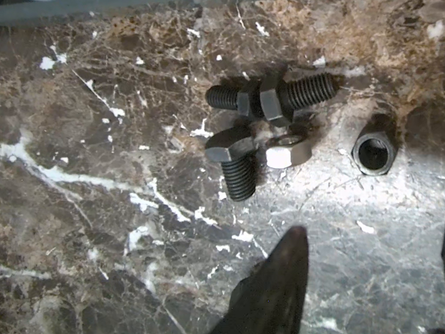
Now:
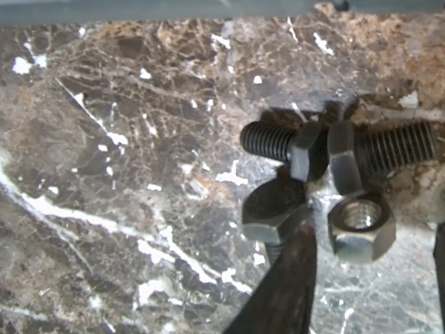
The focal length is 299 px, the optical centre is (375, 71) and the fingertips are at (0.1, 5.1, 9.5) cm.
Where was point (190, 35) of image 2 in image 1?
[172, 30]
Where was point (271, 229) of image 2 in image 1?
[224, 150]
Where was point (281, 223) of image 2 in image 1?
[231, 146]
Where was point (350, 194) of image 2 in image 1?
[282, 130]
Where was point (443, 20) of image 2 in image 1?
[336, 7]
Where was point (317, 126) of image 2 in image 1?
[257, 82]
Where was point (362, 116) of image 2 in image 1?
[290, 76]
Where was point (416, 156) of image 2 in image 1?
[318, 94]
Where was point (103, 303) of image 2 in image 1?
[99, 254]
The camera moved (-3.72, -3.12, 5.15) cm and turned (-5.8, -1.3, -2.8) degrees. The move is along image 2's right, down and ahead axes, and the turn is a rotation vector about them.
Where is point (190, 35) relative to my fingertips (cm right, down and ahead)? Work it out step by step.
Match in image 1: (172, 30)
Lens distortion: small
With the camera's turn undone = (172, 30) rotated by (5.8, 1.3, 2.8) degrees = (181, -10)
Shift in y = -10 − 35 = -45 px
Pixels from centre = -10 − 71 = -81 px
Depth = (focal length × move down − pixels from centre × move ahead) / shift = (299 × (-3.12) − (-81) × 5.15) / (-45) = (-932.88 − (-417.15)) / (-45) = -515.73 / (-45) = 11.5 cm
Right of the camera = (x − centre x) × depth / focal length = (190 − 375) × 11.5 / 299 = -7.1 cm
Down from the camera = (y − centre y) × depth / focal length = (35 − 71) × 11.5 / 299 = -1.4 cm
Offset = (right, down, depth) − fingertips = (-7.1, -1.4, 11.5) − (0.1, 5.1, 9.5) = (-7.2, -6.5, 2.0) cm
If I closed now, would that point be between the fingertips? no
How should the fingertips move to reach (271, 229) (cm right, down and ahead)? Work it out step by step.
Match in image 1: (224, 150)
Lens distortion: small
With the camera's turn undone = (224, 150) rotated by (5.8, 1.3, 2.8) degrees = (232, 111)
Shift in y = 111 − 229 = -118 px
Pixels from centre = 111 − 71 = 40 px
Depth = (focal length × move down − pixels from centre × move ahead) / shift = (299 × (-3.12) − 40 × 5.15) / (-118) = (-932.88 − 206) / (-118) = -1138.88 / (-118) = 9.7 cm
Right of the camera ≈ -3.4 cm
Down from the camera ≈ 4.8 cm
Offset = (right, down, depth) − fingertips = (-3.4, 4.8, 9.7) − (0.1, 5.1, 9.5) = (-3.5, -0.3, 0.2) cm
If I closed now, would that point be between the fingertips? maybe
